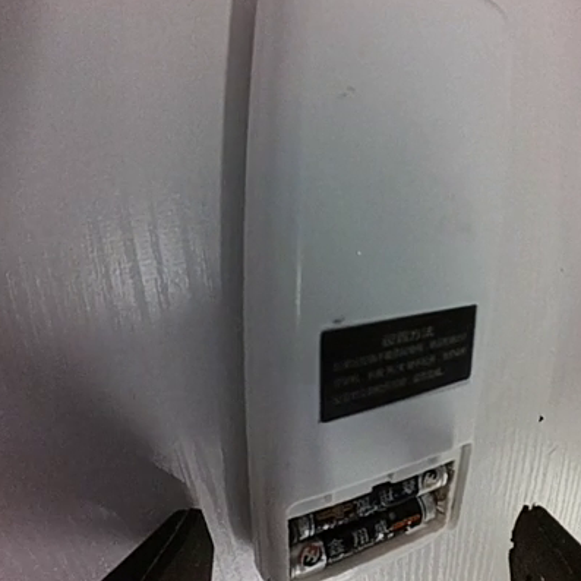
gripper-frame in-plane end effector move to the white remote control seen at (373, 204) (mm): right by 2, up by 64
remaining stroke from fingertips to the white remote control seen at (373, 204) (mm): 18
